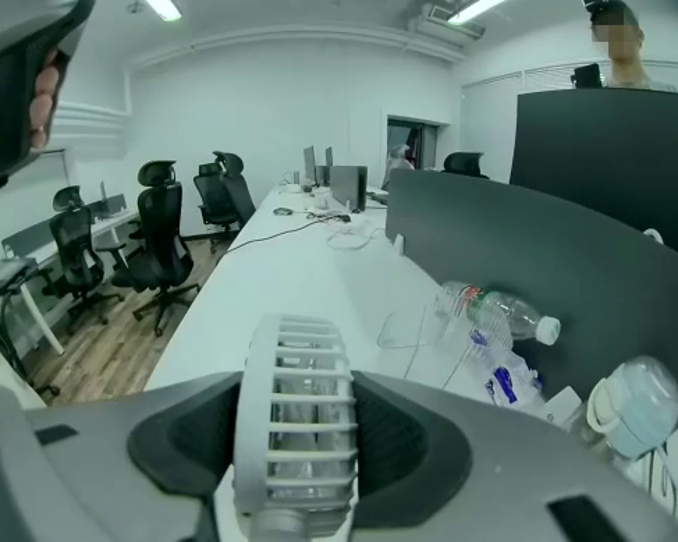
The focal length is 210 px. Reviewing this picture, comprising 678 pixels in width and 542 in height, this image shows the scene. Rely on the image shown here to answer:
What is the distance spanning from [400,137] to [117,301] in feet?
14.921

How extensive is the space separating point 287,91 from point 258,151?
947 millimetres

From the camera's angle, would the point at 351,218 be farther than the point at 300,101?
No

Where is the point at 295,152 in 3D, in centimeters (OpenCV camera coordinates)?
(-57.6, -170.9, 273.9)

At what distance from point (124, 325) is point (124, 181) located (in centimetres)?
264.0

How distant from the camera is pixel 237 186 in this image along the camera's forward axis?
115.4cm

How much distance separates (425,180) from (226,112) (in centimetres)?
316.5

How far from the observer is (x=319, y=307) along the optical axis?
41.7 centimetres

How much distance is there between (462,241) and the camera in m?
0.405

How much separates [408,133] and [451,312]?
393.2 centimetres

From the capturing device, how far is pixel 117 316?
4.017ft

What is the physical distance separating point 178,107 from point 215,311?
11.503 ft

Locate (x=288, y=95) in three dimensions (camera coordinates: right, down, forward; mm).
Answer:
(-600, -2429, 2344)

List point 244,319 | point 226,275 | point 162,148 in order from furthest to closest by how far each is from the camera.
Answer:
point 162,148
point 226,275
point 244,319

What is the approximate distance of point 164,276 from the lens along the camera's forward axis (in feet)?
3.671

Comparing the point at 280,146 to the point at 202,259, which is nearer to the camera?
the point at 202,259

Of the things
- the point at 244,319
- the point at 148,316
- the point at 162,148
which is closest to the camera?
the point at 244,319

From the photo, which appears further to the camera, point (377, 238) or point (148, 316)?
point (148, 316)

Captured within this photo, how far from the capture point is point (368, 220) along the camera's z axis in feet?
3.219

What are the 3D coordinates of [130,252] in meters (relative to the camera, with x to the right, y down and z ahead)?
(-2.939, -0.273, 2.102)

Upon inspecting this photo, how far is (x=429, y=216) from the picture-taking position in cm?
50.3

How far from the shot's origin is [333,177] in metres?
1.561

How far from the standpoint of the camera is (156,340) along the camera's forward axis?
3.649ft
